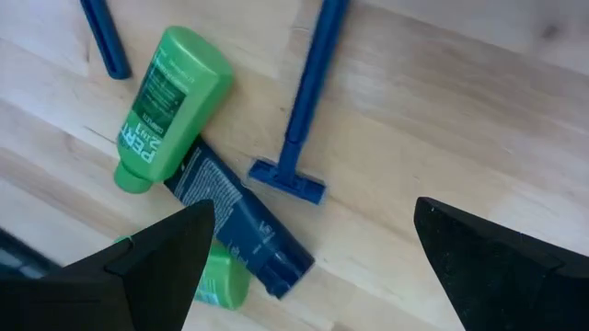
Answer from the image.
Operator: i need the depth for the green bottle at pixel x=189, y=76
Use centimeters. Leave out the unit.
Robot: 13.3
Operator: lateral offset of the green bottle at pixel x=189, y=76 from the gripper fingers (centimeters)? Leave out the unit. Count right as positive.
Robot: -5.7
Operator: In the gripper frame, how far must I translate up or down so I'm aligned with the green bottle at pixel x=189, y=76 (centimeters)? Leave out the unit. Count down as positive.
Robot: -4.5
